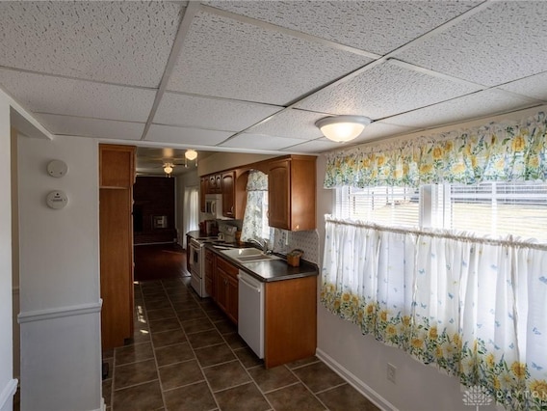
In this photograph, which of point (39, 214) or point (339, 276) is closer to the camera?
point (39, 214)

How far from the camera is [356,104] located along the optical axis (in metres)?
1.41

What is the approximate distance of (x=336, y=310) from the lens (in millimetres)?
2697

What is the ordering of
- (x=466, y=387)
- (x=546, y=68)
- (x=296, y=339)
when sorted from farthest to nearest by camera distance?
(x=296, y=339) > (x=466, y=387) > (x=546, y=68)

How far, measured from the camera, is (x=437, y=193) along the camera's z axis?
2.02m

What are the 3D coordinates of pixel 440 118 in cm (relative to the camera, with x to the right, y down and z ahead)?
(98, -51, 172)

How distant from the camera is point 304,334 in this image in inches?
122

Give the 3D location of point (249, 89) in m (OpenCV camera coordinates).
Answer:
(-0.10, -0.49, 1.19)

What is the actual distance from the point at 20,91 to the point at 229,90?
2.87 ft

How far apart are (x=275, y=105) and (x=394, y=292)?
1680mm

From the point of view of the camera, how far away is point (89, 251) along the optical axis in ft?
6.79

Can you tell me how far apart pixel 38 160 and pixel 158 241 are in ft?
27.6

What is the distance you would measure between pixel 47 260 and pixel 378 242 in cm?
249

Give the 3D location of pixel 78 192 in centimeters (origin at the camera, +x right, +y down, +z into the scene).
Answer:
(-144, -10, 204)

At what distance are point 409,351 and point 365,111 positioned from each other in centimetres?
169

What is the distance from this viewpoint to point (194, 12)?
26.9 inches

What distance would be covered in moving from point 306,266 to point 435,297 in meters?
1.50

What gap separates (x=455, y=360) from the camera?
1.79m

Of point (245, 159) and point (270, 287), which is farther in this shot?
point (245, 159)

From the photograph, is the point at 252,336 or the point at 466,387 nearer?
the point at 466,387

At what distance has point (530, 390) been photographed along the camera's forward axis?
1460mm

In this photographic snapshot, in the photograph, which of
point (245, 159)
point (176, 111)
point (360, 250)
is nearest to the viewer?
point (176, 111)

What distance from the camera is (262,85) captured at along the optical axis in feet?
3.76
